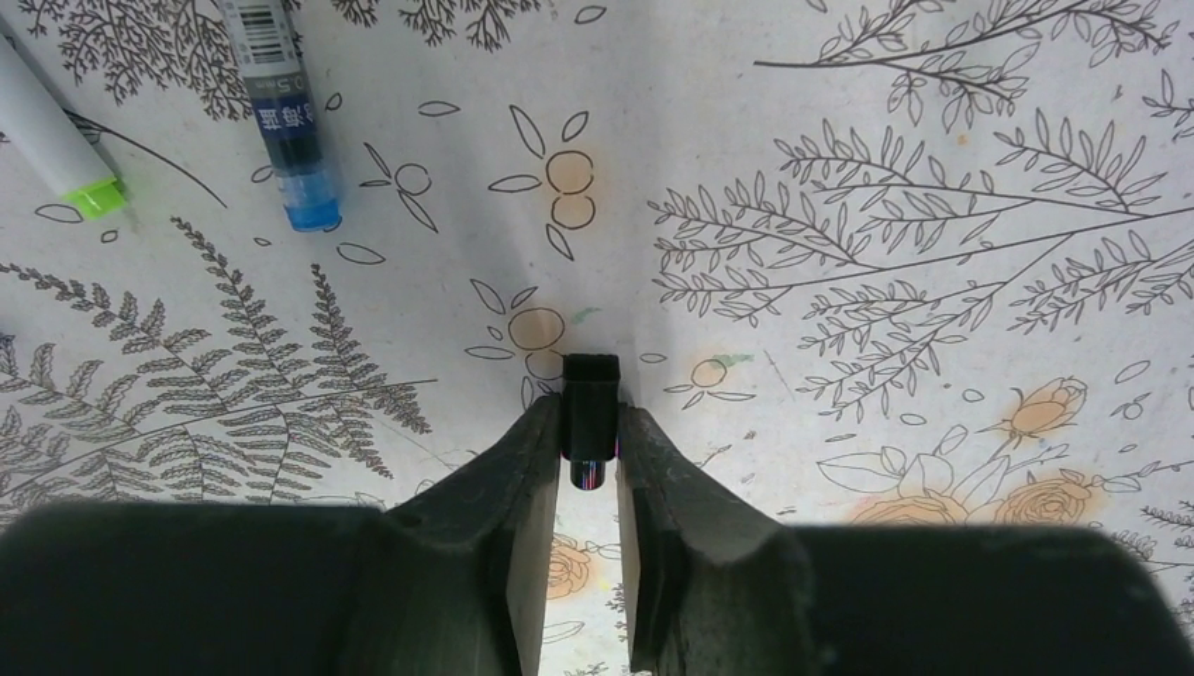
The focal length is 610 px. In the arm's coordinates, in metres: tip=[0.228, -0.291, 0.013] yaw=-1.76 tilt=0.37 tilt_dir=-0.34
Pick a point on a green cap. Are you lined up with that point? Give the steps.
Green cap: pixel (97, 200)
Spot straight below the gripper: (591, 420)
Gap right in the picture ≈ -0.094 m
Gap up in the picture ≈ 0.057 m
Picture right, in the arm's axes = (cos(yaw), sin(yaw)) = (cos(-1.76), sin(-1.76)) = (-0.188, -0.982)
Picture up, in the arm's axes = (-sin(yaw), cos(yaw)) = (0.982, -0.188)
Move = gap right × picture right + gap up × picture up = -0.094 × (-0.188, -0.982) + 0.057 × (0.982, -0.188) = (0.074, 0.082) m
Target = tip + move = (0.228, -0.291) + (0.074, 0.082) = (0.302, -0.209) m
Distance to move = √(0.074² + 0.082²) = 0.110 m
Lined up (within 0.02 m)? 0.110 ≥ 0.02, so no
